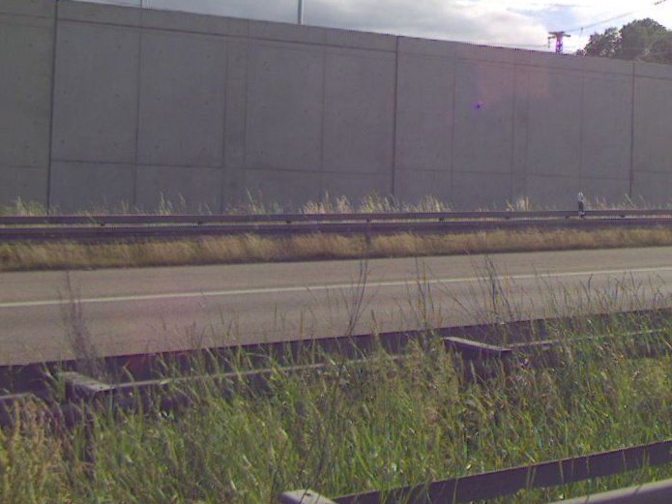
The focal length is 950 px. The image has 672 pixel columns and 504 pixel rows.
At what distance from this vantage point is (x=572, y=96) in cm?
3196

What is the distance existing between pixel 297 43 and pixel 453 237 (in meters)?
8.11

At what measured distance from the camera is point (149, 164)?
25.0 metres

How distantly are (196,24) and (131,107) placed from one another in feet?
9.24

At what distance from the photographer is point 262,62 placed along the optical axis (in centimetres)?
2631

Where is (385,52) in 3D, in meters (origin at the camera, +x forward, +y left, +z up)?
(28.20, -1.51, 5.75)

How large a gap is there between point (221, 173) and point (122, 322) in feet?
53.8

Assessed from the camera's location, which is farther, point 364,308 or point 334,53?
point 334,53

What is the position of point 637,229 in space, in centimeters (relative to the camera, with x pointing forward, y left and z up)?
(2557, -823, 58)

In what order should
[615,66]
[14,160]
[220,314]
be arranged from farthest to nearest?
[615,66]
[14,160]
[220,314]

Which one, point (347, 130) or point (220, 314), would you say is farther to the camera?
point (347, 130)

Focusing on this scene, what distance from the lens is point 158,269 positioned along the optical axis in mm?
16185

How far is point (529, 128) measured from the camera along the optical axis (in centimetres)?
3108

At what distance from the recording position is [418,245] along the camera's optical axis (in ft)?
70.4

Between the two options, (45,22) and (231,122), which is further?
(231,122)

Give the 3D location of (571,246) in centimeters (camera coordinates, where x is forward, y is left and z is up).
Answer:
(2180, -545, 13)

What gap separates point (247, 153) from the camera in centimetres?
2631

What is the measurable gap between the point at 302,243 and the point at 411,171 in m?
9.38

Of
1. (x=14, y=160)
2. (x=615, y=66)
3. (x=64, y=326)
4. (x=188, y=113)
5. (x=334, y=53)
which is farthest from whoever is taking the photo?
(x=615, y=66)

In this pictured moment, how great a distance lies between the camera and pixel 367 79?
27.9 metres

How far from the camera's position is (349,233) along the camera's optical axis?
2099cm

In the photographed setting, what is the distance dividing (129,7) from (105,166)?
13.1 ft

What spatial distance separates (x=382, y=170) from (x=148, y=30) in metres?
7.97
